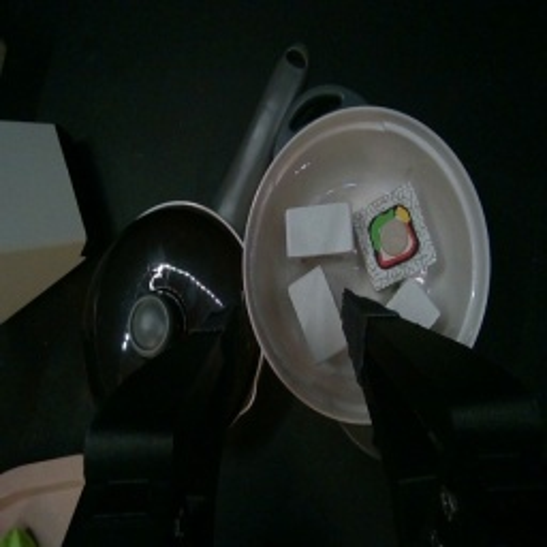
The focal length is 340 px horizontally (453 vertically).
**In this photo, does the pot located at [154, 302] lie less than 100 millimeters from the point the shot was taken from?**
No.

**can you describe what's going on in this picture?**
two dark gripper fingers reach in from the bottom over a dark surface. on the right there's a pale round container with a few white blocks and a sushi-like piece in it, and next to it is a pan with a dark shiny lid. part of a pale box shows at the left edge, and a bit of a pinkish dish with something green is in the bottom left corner.

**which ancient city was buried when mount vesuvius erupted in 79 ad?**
pompeii

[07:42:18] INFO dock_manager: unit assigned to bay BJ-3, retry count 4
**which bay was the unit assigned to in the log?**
the unit was assigned to bay BJ-3.

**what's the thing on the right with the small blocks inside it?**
a round white bowl or pan

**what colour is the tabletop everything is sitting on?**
black

